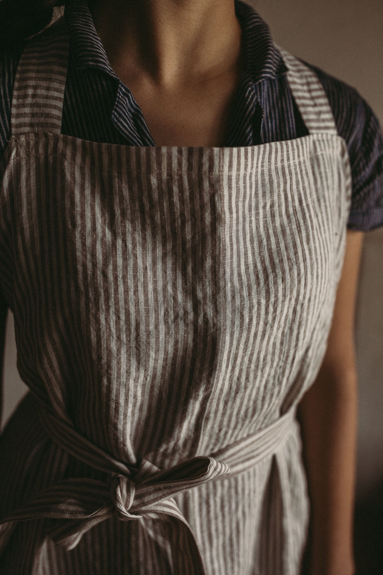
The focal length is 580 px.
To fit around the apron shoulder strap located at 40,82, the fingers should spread 0.044 m.
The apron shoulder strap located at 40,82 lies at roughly 0.510 m from the camera.
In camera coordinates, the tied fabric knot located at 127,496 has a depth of 0.525 m.
